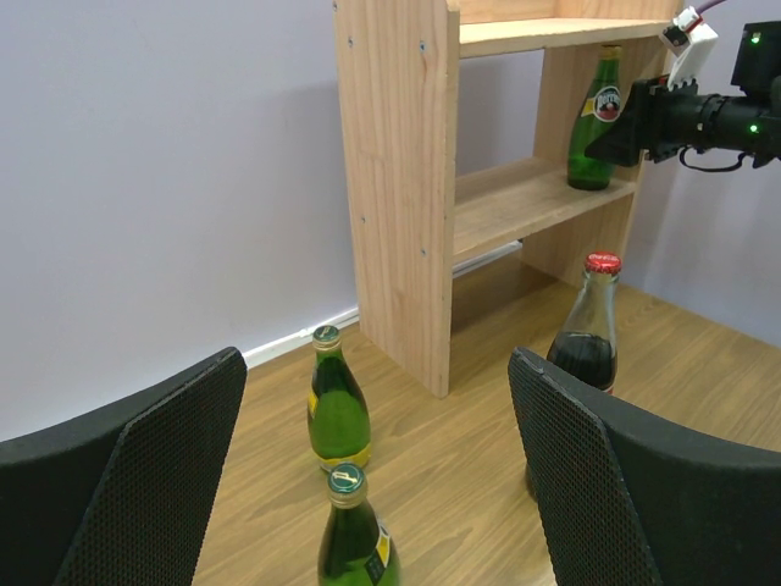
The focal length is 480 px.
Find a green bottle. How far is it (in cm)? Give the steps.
Pixel: (337, 414)
Edge pixels: (309, 400), (362, 394)
Apparent size = sqrt((362 - 309)^2 + (400 - 394)^2) = 53 px
True size ≈ 5.7 cm
Depth = focal length * true size / apparent size = 480 * 5.7 / 53 = 51.6 cm
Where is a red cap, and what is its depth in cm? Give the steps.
Pixel: (605, 263)
Edge pixels: (586, 260), (621, 264)
Apparent size = sqrt((621 - 586)^2 + (264 - 260)^2) = 35 px
True size ≈ 2.6 cm
Depth = focal length * true size / apparent size = 480 * 2.6 / 35 = 35.7 cm
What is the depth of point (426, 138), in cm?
48.2
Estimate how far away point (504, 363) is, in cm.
70.3
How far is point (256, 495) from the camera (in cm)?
52.8
